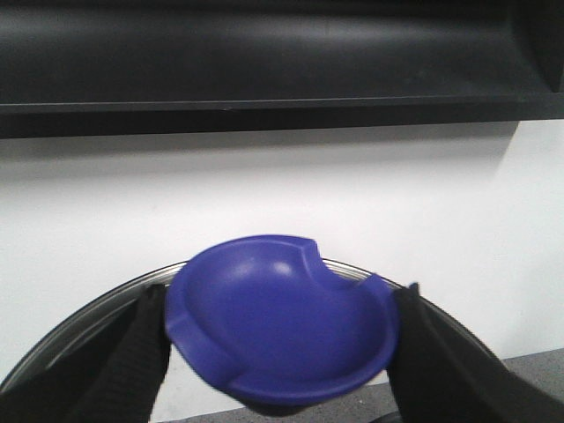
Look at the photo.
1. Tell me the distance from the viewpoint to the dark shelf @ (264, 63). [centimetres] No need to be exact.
32 cm.
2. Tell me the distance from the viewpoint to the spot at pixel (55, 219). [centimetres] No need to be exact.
36 cm.
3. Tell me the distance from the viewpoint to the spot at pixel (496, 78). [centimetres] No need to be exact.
37 cm.
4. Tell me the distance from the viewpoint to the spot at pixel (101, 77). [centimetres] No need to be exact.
29 cm.
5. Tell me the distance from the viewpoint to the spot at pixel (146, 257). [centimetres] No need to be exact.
39 cm.
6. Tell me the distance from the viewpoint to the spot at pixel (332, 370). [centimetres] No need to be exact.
10 cm.
